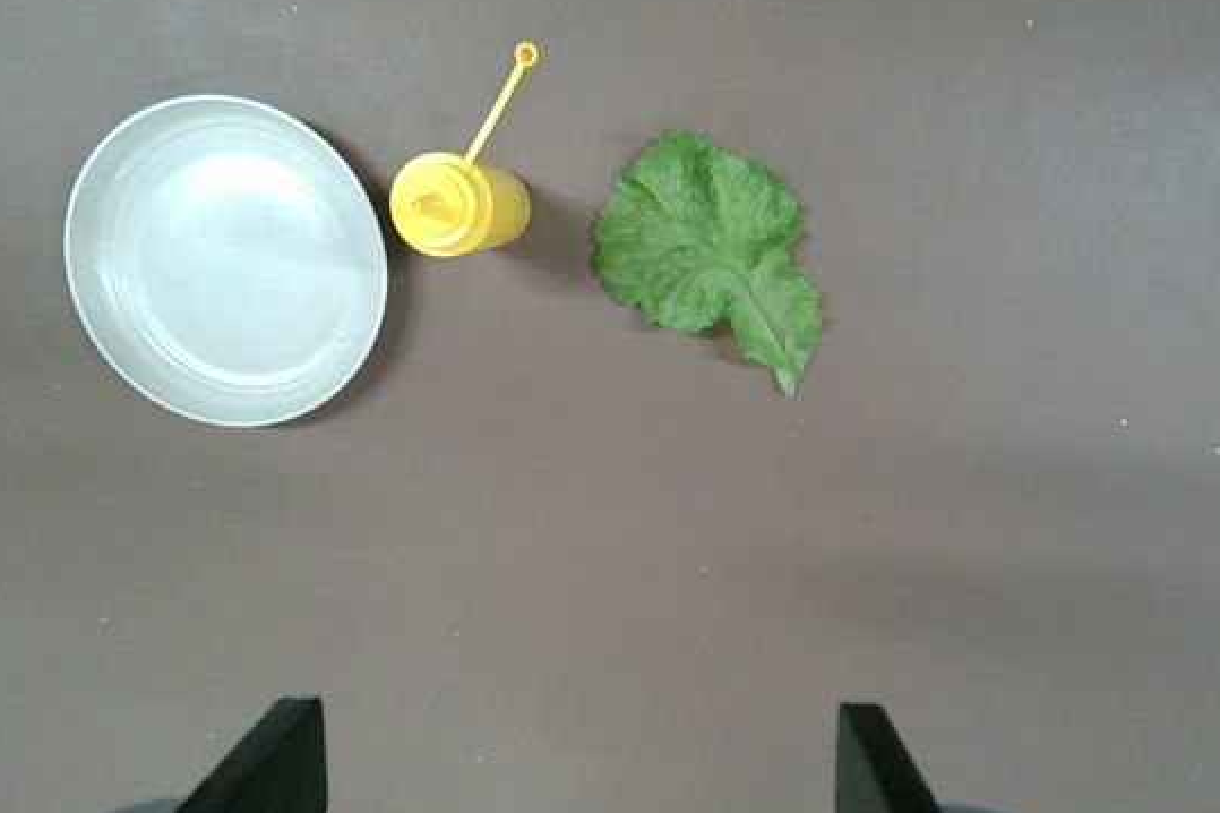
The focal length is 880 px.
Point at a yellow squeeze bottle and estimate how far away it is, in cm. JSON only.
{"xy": [456, 207], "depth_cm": 38.9}
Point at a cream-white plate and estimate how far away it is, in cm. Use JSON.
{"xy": [225, 243], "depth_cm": 54.2}
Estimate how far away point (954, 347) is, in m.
0.55
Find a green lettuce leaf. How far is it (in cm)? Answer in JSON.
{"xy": [698, 225], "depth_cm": 52.0}
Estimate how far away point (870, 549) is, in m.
0.57
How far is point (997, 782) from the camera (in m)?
0.60
